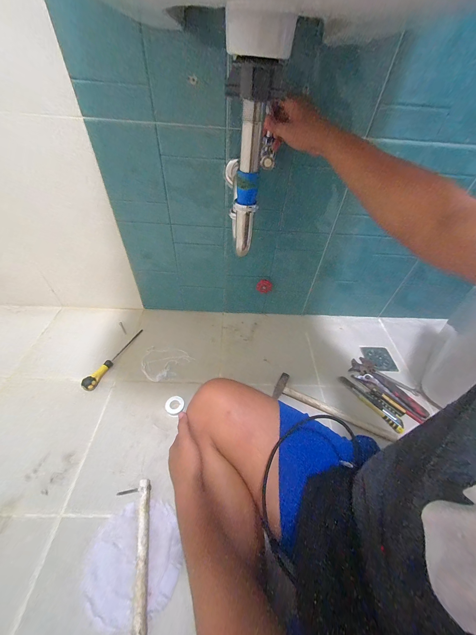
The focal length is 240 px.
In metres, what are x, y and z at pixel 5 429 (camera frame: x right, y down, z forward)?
(-0.618, 0.299, 0.628)

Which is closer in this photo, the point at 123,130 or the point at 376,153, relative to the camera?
the point at 376,153

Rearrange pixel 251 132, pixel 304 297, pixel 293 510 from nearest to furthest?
pixel 251 132
pixel 293 510
pixel 304 297

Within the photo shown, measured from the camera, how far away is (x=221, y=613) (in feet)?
0.851

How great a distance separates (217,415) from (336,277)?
62.3cm

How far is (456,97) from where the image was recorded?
0.477m

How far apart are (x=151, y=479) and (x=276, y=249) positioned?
2.248ft

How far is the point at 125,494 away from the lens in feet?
1.671

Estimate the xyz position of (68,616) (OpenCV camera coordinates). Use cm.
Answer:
(-28.3, 49.9, 39.4)

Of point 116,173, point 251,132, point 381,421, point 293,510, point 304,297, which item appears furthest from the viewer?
point 304,297

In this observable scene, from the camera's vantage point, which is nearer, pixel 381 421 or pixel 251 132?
pixel 251 132

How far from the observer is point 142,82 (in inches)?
18.19

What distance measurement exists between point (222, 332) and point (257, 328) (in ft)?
0.428

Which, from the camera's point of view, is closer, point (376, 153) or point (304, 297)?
point (376, 153)

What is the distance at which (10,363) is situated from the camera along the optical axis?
30.13 inches

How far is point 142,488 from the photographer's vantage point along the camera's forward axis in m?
0.502

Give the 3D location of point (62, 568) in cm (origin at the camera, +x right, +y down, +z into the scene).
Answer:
(-35.3, 50.5, 47.4)

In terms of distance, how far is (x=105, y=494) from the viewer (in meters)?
0.506

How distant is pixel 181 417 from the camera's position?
0.472m

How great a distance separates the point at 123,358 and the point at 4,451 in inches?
13.34

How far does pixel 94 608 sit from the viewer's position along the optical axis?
39.2cm

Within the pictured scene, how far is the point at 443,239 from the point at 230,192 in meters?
0.454

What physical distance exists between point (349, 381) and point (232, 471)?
0.472m
